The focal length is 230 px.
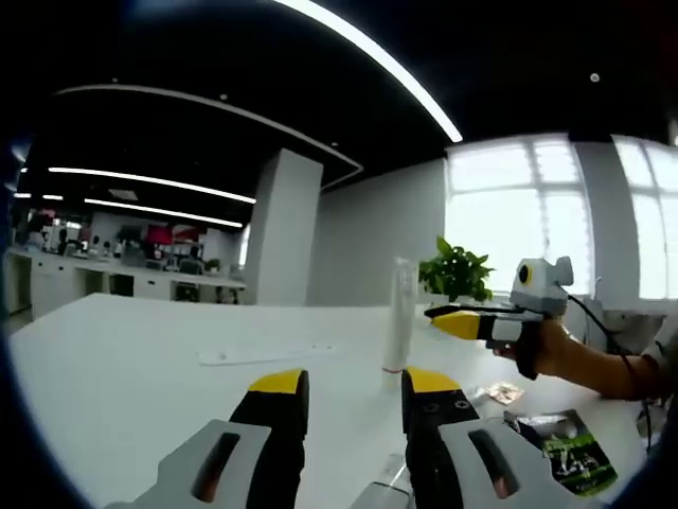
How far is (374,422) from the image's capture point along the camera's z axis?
0.203 metres

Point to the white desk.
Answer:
[117,360]

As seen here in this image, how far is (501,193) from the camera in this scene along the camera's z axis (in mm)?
1952

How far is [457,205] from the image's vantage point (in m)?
2.372

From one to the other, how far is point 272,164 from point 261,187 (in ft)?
1.300

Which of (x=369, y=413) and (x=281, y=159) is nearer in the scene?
(x=369, y=413)

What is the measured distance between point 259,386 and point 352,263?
134.67 inches

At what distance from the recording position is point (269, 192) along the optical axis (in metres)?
2.758

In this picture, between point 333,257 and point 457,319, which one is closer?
point 457,319

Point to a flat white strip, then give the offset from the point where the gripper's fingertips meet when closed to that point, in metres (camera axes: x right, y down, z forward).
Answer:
[265,354], offset (-0.154, 0.111, 0.253)

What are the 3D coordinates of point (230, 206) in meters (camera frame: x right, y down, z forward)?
(-2.762, -1.438, 4.569)

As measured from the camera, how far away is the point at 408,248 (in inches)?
110.49

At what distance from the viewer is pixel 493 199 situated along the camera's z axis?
2.029 metres

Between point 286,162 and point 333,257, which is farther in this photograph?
point 333,257

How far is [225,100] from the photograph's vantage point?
1.674m

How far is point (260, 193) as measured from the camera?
3023 millimetres

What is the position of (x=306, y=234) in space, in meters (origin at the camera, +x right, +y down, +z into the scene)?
(-0.591, -0.462, 3.071)

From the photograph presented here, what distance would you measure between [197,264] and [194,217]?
4.407 ft

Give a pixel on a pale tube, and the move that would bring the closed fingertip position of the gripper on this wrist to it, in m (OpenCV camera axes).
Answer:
(400, 316), offset (0.072, 0.014, 0.165)

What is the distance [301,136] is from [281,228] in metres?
1.247
